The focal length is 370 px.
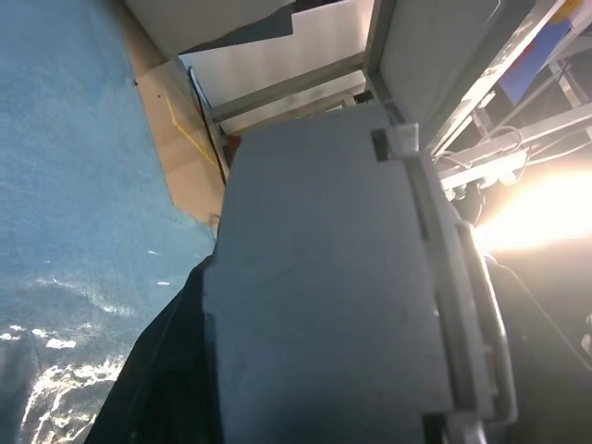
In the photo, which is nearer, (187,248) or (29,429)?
(29,429)

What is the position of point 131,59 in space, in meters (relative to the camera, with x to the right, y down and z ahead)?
(-0.198, -0.201, 0.435)

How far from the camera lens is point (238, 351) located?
2.41 inches

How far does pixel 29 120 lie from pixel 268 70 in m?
0.80

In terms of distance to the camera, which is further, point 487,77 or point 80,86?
point 487,77

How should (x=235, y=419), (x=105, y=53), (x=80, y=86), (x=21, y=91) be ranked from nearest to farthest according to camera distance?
1. (x=235, y=419)
2. (x=21, y=91)
3. (x=80, y=86)
4. (x=105, y=53)

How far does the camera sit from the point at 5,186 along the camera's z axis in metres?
0.16

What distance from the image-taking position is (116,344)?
0.20 metres

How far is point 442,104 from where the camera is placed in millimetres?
588

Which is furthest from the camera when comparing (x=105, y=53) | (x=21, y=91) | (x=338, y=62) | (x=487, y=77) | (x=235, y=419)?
(x=338, y=62)

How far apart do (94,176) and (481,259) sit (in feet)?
0.82

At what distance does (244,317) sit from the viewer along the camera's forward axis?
0.205 ft

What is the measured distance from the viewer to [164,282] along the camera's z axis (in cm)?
29.0

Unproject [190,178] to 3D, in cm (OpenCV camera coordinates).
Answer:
(-14.7, -6.6, 50.6)

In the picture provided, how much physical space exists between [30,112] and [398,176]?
0.719 feet

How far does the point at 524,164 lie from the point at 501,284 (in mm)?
710

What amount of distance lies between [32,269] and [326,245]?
0.511 feet

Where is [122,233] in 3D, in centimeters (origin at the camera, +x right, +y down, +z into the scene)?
(-12.1, 0.6, 25.3)

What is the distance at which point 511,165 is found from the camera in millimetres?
657

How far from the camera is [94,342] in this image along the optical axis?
18.1cm

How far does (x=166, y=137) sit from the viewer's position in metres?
0.46

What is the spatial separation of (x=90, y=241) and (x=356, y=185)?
19.4 centimetres

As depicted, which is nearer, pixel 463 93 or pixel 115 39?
pixel 115 39
